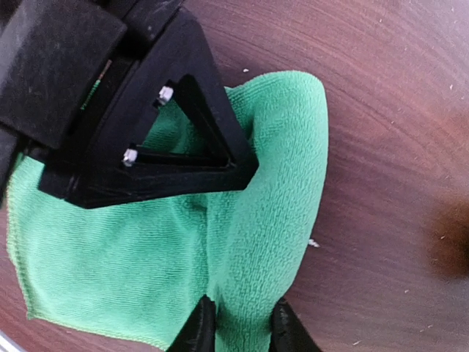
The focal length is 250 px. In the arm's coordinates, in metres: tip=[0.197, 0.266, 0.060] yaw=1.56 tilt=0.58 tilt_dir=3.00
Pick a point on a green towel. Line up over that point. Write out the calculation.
Green towel: at (122, 271)
Going straight down, the gripper lands at: (242, 307)
Gap right in the image ≈ -0.066 m
Gap up in the image ≈ 0.005 m
Image right, in the arm's axes = (cos(yaw), sin(yaw)) = (cos(1.56), sin(1.56)) = (0.011, 1.000)
Image up, in the arm's axes = (-sin(yaw), cos(yaw)) = (-1.000, 0.011)
Move = gap right × image right + gap up × image up = -0.066 × (0.011, 1.000) + 0.005 × (-1.000, 0.011) = (-0.006, -0.066) m
New position = tip + move = (0.197, 0.266) + (-0.006, -0.066) = (0.191, 0.200) m
Distance to move = √((-0.006)² + (-0.066)²) = 0.066 m
Already lined up (within 0.02 m)? 0.066 ≥ 0.02, so no
